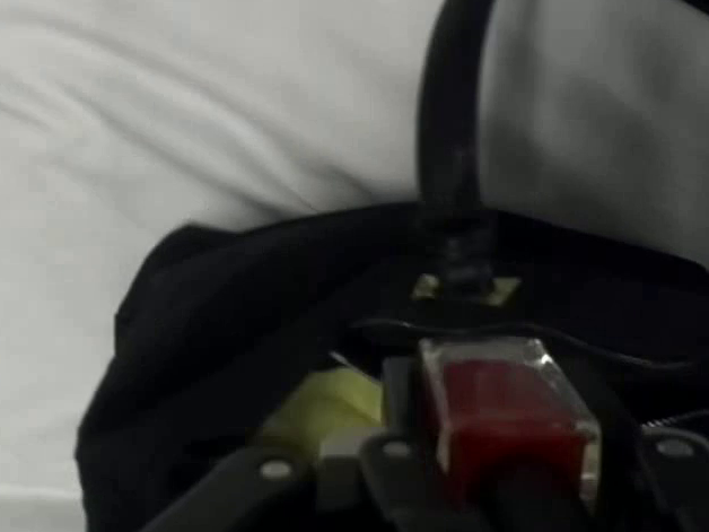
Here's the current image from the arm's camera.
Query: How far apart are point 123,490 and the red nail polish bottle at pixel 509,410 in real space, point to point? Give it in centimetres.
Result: 11.7 cm
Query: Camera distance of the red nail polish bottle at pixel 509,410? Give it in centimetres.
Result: 13.9 cm
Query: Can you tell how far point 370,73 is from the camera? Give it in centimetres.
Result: 30.1 cm
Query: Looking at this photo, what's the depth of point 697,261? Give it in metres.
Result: 0.305 m
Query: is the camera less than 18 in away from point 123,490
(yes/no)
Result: Yes
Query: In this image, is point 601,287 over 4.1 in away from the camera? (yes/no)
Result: Yes
